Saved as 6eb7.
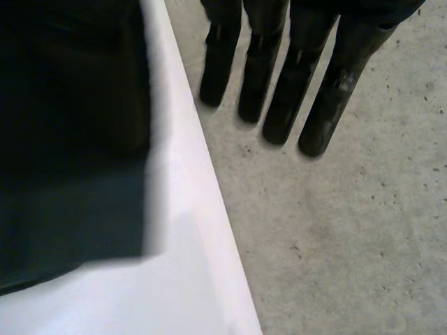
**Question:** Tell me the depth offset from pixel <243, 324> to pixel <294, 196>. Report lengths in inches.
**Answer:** 3.2 in.

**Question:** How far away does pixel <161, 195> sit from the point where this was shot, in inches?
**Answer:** 11.8 in.

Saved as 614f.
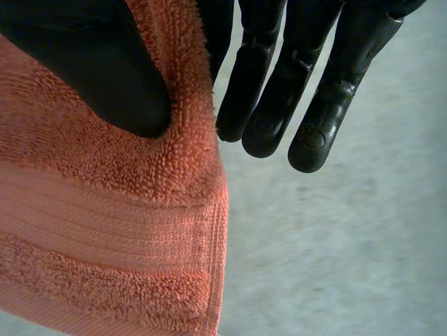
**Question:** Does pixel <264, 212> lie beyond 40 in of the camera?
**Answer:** No.

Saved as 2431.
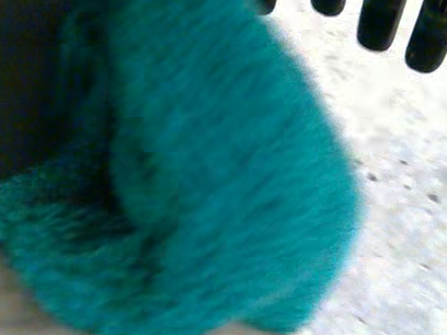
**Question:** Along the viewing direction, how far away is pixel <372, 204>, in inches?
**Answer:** 20.0 in.

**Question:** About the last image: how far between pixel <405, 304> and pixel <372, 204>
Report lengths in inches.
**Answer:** 4.9 in.

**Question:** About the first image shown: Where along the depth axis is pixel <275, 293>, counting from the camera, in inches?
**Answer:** 20.5 in.

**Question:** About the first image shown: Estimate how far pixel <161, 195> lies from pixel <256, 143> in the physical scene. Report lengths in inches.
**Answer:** 11.0 in.

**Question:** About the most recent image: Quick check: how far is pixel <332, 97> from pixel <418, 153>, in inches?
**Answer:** 4.7 in.

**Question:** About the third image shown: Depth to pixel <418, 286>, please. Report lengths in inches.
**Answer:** 19.5 in.

